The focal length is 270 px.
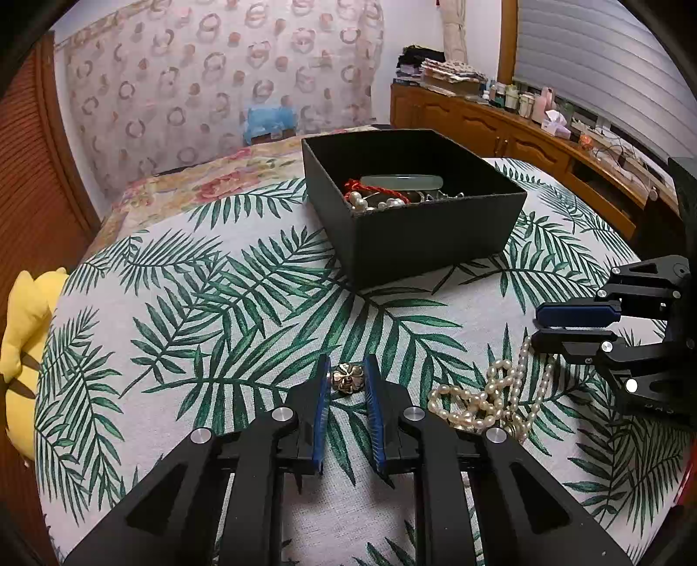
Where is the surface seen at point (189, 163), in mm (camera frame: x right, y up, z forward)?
(-1148, 966, 1518)

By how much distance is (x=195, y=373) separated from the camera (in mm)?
127

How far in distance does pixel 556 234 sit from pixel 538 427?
8.04 inches

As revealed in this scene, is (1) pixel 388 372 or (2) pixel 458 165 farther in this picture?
(2) pixel 458 165

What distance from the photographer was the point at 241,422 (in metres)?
0.11

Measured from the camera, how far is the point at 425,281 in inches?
6.62

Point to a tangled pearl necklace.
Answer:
(488, 401)

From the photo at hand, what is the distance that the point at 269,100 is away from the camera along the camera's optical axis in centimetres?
145.8

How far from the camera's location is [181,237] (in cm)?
20.5

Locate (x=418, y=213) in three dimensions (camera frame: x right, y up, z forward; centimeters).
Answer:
(3.5, 4.2, 12.7)

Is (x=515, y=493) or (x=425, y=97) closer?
(x=515, y=493)

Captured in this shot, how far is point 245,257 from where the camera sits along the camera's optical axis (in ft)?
0.60

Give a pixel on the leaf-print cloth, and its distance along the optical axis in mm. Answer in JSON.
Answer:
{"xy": [218, 305], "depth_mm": 157}

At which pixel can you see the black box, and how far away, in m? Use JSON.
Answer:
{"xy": [418, 235], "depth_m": 0.141}

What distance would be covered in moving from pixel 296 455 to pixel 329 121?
2142mm

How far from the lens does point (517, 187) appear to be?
0.15 m

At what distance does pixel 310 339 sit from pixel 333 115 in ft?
6.79

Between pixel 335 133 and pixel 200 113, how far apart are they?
1850 mm

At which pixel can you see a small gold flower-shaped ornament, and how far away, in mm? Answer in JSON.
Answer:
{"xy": [347, 375], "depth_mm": 126}

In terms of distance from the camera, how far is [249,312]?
0.15 m

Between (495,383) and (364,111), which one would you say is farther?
(364,111)

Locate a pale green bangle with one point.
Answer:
(401, 181)
